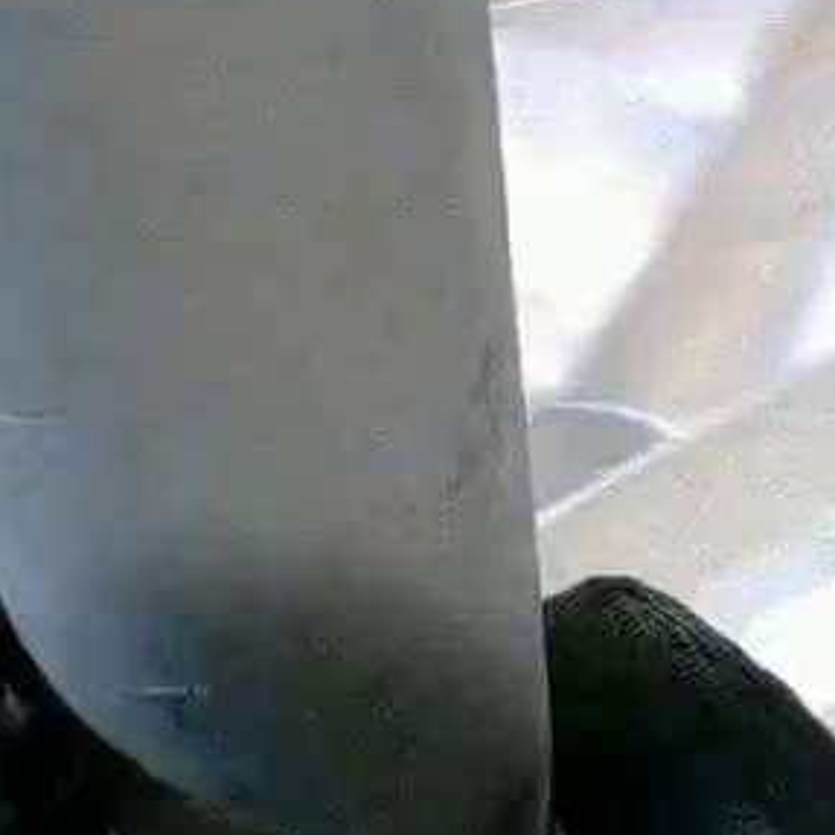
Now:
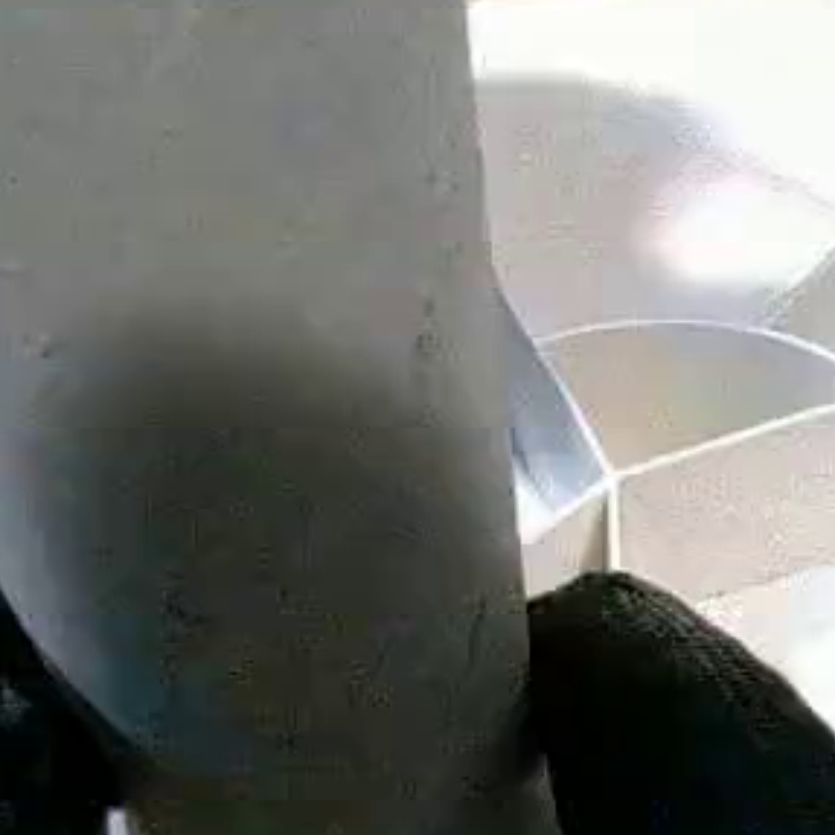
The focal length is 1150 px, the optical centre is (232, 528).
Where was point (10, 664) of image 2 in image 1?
on the gripper
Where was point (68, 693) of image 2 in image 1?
on the gripper
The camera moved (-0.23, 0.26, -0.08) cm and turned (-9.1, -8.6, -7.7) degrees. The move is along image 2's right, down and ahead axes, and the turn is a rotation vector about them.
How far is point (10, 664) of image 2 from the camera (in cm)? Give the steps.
In image 1: it moves with the camera, so can't triangulate
Estimated depth: about 8.8 cm
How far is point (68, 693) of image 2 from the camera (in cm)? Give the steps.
In image 1: it moves with the camera, so can't triangulate
Estimated depth: about 9.1 cm
